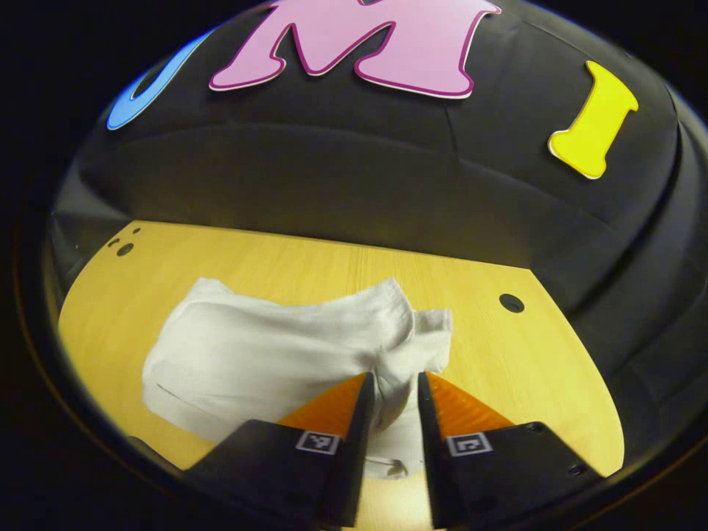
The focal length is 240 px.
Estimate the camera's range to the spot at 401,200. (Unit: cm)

35.7

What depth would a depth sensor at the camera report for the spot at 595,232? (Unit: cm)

31.4

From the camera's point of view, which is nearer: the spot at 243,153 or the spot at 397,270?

spot at 243,153

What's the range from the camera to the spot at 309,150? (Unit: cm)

29.6

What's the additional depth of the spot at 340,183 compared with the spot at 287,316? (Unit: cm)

5.4

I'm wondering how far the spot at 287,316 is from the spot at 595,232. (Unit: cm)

63.9

